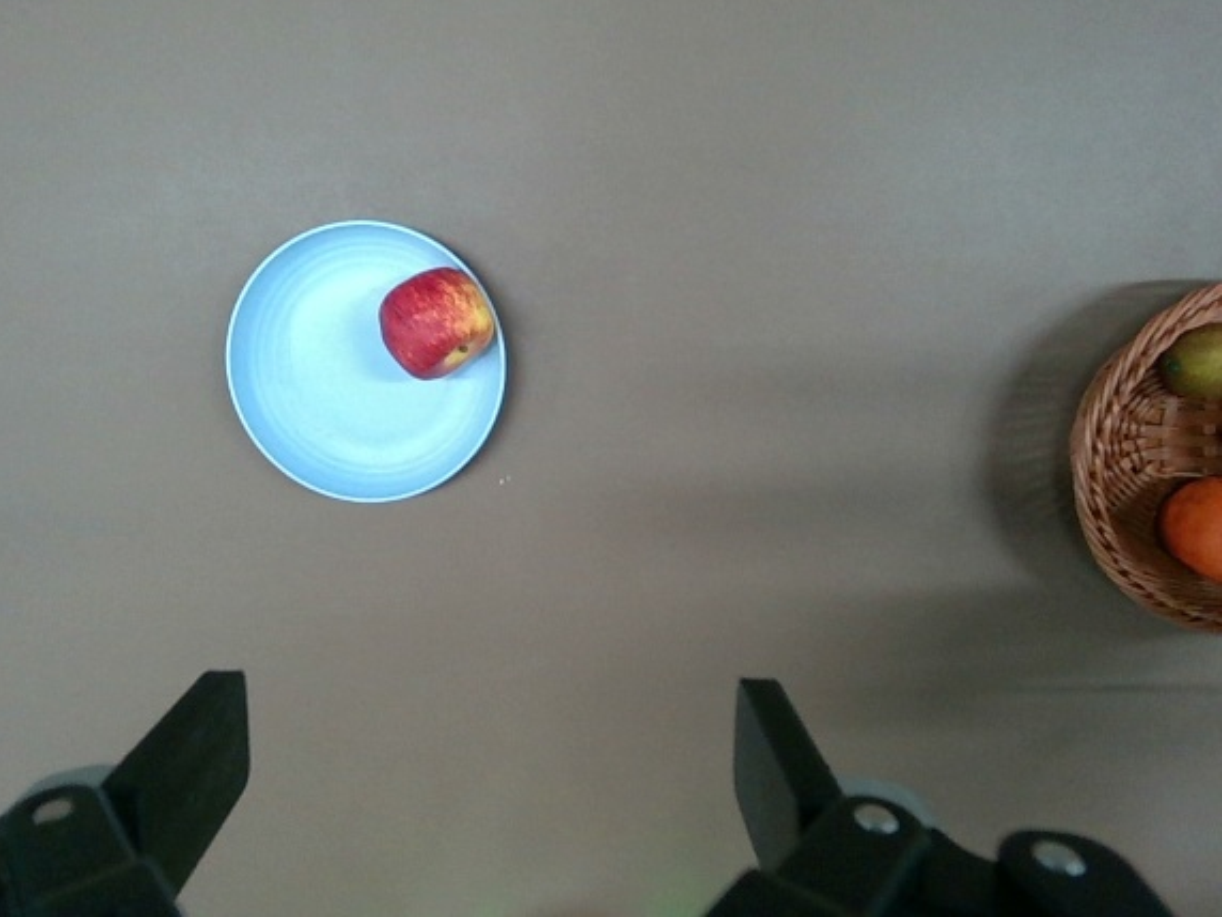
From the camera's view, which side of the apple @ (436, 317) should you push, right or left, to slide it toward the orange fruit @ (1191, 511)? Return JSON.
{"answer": "left"}
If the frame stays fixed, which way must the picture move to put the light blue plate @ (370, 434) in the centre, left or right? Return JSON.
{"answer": "right"}
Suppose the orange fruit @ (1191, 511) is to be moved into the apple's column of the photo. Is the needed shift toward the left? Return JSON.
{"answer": "yes"}
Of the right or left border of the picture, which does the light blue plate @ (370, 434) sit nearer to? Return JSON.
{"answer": "left"}
